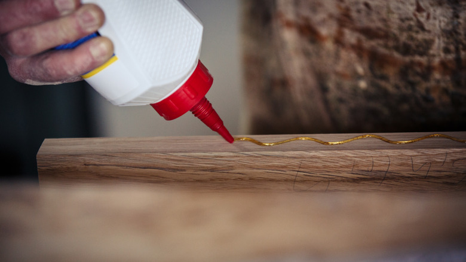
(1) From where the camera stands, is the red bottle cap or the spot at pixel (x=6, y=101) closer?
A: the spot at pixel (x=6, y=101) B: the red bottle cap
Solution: B: the red bottle cap
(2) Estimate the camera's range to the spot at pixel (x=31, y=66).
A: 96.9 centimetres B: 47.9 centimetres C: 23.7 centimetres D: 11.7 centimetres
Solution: C: 23.7 centimetres
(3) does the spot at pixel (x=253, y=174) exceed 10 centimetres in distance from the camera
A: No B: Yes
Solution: B: Yes
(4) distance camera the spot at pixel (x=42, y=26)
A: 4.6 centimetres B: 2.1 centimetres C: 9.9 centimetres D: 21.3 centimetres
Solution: D: 21.3 centimetres
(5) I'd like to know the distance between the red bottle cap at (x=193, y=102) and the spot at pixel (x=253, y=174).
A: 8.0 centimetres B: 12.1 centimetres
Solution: A: 8.0 centimetres
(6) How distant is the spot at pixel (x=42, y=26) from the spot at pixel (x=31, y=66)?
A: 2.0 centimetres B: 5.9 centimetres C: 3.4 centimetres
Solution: C: 3.4 centimetres
